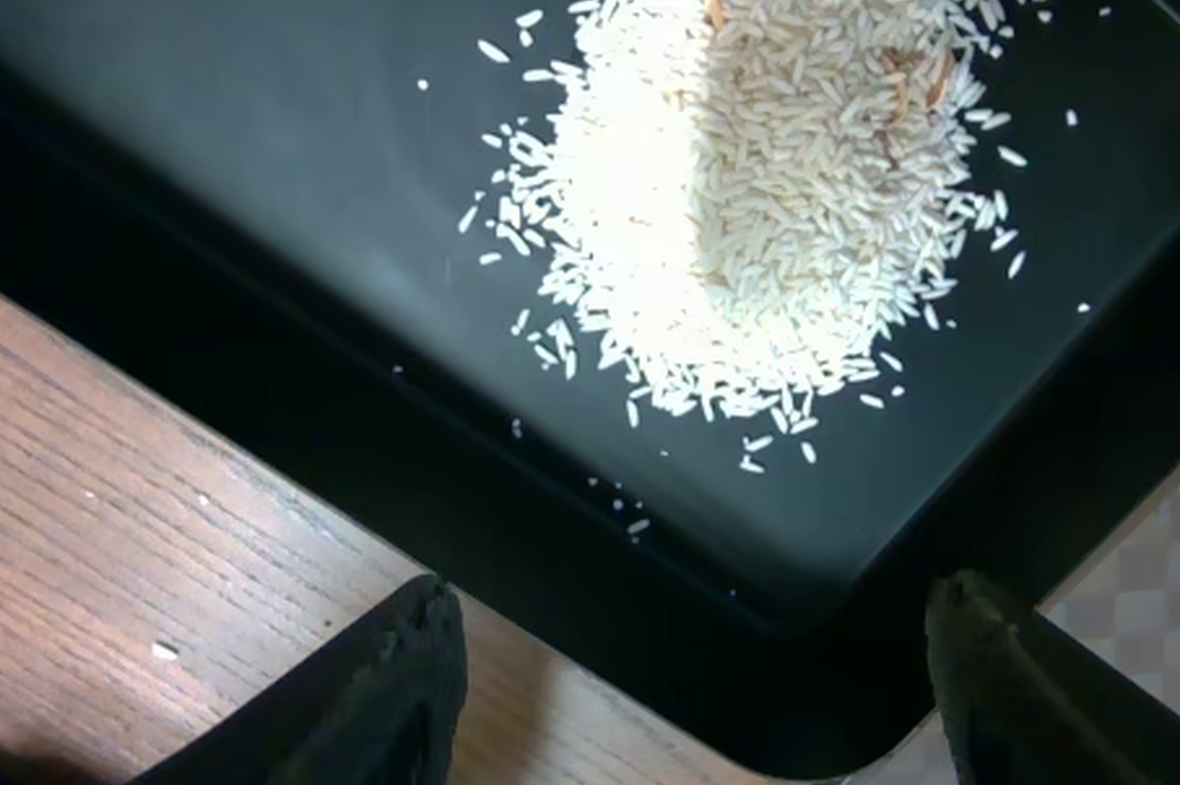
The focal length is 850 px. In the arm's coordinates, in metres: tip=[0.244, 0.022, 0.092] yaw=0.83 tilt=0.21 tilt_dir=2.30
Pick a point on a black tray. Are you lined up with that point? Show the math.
Black tray: pixel (172, 154)
Spot straight below the gripper: (676, 361)
Gap right in the picture: about -0.111 m
Gap up in the picture: about 0.045 m
Picture right, in the arm's axes = (cos(yaw), sin(yaw)) = (cos(0.83), sin(0.83)) = (0.675, 0.738)
Picture up, in the arm's axes = (-sin(yaw), cos(yaw)) = (-0.738, 0.675)
Move = gap right * picture right + gap up * picture up = -0.111 * (0.675, 0.738) + 0.045 * (-0.738, 0.675) = (-0.108, -0.052) m
New position = tip + move = (0.244, 0.022) + (-0.108, -0.052) = (0.136, -0.030) m
Length of the move = sqrt((-0.108)^2 + (-0.052)^2) = 0.120 m
Lined up (within 0.02 m)? 0.120 >= 0.02, so no
